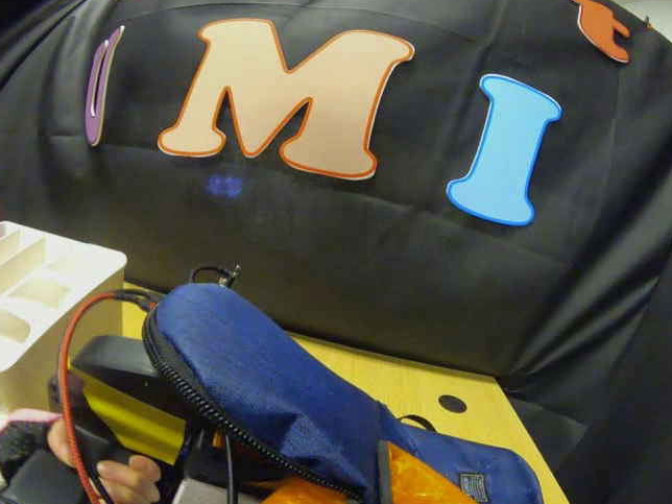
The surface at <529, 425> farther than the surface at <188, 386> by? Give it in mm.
438 millimetres.
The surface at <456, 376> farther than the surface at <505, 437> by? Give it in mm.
159 millimetres.
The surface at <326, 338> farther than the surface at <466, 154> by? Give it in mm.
98 millimetres.
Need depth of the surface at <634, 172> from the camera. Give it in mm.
440 millimetres.
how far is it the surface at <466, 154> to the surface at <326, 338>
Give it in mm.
423 millimetres.
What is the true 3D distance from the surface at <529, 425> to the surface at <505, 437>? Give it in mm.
226 millimetres.
